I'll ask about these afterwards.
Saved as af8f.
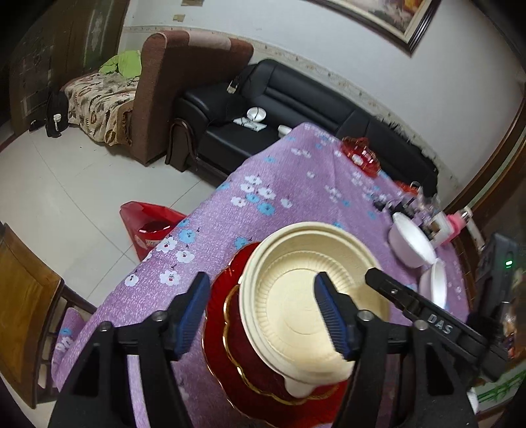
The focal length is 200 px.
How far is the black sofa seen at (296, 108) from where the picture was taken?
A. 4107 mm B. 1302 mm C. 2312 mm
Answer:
B
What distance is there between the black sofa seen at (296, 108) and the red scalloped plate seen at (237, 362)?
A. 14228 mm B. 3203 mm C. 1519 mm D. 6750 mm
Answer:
C
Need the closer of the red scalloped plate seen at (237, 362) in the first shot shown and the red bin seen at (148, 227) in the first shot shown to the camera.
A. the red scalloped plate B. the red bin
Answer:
A
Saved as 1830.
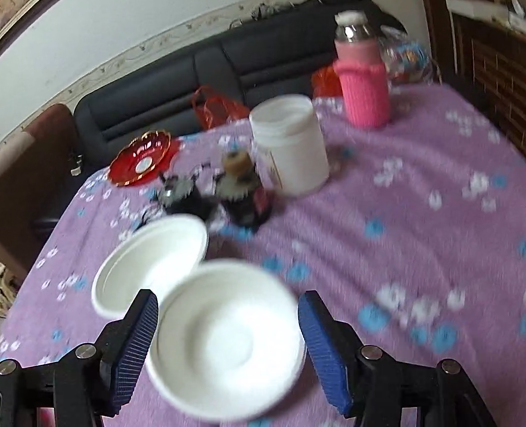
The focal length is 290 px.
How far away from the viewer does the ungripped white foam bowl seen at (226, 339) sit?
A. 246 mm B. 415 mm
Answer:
A
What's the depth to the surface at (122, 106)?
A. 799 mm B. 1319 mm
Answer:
B
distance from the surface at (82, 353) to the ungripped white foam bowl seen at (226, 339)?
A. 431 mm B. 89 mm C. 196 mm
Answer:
C
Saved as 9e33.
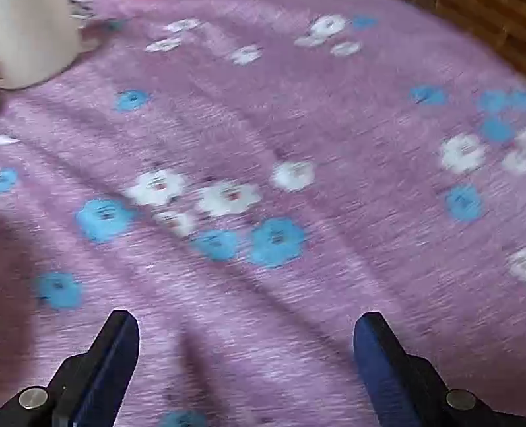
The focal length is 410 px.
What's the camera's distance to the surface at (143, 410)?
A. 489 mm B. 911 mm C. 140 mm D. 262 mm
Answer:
C
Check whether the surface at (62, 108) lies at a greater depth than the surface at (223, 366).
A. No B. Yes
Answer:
B
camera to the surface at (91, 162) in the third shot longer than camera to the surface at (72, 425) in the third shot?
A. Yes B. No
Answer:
A
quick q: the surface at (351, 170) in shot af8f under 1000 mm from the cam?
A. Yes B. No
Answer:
A
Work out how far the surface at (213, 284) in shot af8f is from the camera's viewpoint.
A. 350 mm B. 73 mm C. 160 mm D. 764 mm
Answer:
C
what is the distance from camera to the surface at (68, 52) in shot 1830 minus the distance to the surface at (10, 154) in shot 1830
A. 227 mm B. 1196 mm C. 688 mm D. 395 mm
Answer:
A
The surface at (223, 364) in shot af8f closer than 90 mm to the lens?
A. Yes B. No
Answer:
B
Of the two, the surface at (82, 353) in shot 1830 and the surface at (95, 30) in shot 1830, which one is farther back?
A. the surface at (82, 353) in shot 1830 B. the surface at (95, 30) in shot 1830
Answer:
B
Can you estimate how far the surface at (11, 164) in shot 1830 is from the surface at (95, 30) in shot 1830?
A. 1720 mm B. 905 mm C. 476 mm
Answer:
B
